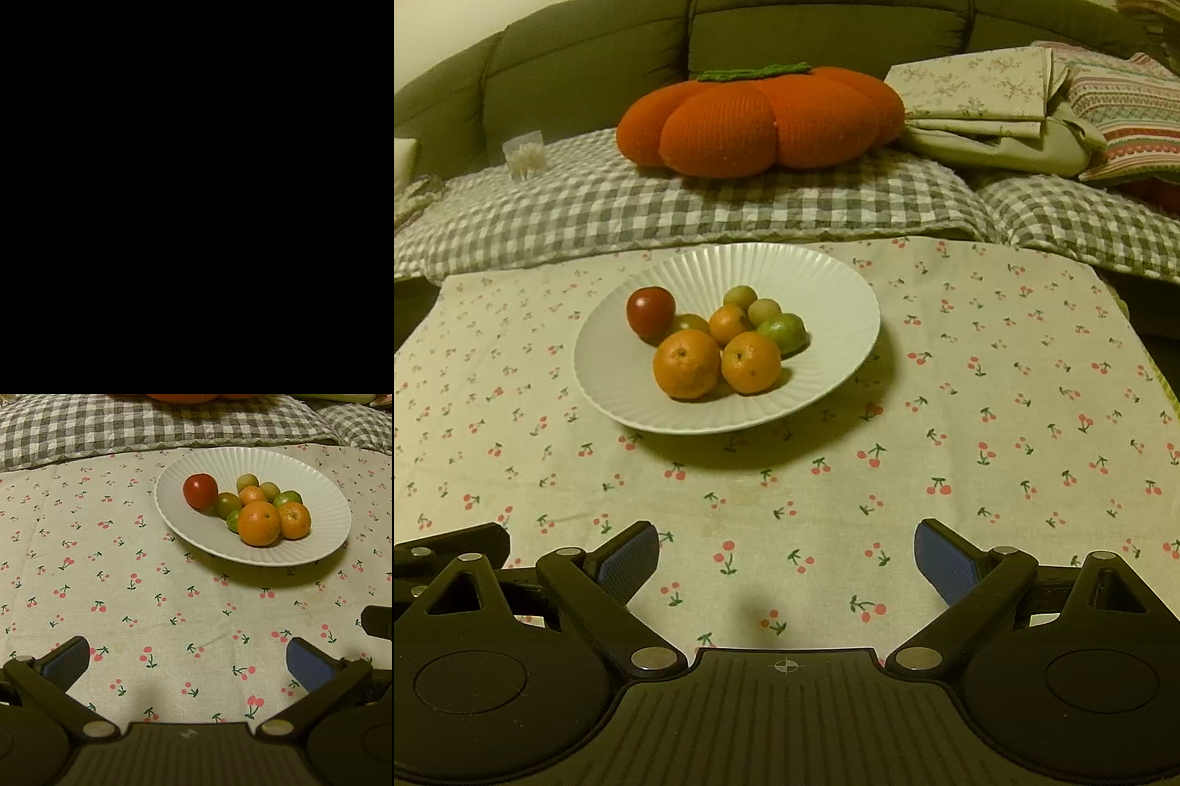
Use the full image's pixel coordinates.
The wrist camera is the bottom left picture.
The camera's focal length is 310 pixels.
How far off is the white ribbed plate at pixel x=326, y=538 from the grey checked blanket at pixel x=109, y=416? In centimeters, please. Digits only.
36.6

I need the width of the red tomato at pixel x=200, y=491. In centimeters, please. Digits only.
3.6

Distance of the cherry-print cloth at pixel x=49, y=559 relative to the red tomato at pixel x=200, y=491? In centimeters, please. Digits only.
17.3

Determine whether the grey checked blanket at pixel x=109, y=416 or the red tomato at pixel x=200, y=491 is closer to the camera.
red tomato

